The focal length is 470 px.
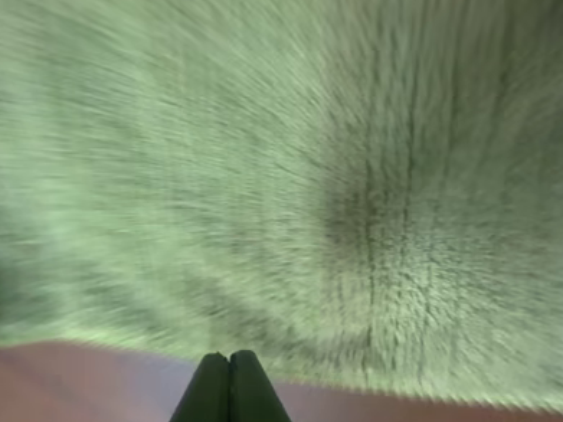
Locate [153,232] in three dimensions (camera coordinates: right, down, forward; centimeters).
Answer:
(-4.1, 0.7, 14.6)

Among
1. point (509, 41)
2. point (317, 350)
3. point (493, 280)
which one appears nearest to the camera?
point (509, 41)

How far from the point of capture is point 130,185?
0.141 meters

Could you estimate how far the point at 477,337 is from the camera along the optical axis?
137 millimetres

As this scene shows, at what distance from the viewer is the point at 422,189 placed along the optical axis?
4.87 inches

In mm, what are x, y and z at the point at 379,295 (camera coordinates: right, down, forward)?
(27, 24, 138)

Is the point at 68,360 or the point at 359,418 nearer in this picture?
the point at 359,418

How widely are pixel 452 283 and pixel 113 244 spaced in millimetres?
104

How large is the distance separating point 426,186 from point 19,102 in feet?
0.404

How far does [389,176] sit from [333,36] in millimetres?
37

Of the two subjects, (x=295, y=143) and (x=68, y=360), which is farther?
(x=68, y=360)

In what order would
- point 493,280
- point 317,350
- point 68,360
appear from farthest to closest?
point 68,360 → point 317,350 → point 493,280

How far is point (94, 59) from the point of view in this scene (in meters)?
0.128

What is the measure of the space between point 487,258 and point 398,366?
4.3 centimetres

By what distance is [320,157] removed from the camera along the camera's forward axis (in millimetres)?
126

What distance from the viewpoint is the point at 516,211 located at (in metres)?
0.121

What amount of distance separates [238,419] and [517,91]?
9.3 centimetres

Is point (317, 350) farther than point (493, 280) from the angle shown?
Yes

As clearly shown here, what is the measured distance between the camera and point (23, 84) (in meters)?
0.135

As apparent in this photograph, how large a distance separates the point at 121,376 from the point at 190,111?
0.361 feet

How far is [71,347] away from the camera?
17.6cm

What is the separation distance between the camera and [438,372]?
144mm

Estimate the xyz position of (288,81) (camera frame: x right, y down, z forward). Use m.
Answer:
(0.001, -0.033, 0.120)
